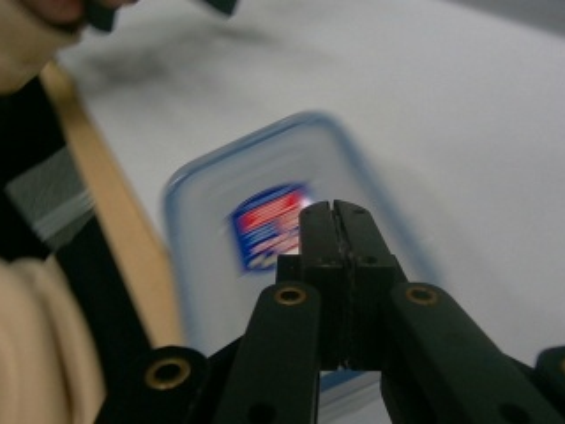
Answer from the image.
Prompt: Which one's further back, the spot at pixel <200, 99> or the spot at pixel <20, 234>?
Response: the spot at pixel <20, 234>

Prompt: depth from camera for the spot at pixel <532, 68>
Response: 23.2 centimetres

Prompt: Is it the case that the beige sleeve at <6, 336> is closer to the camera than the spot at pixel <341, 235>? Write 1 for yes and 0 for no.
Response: 0

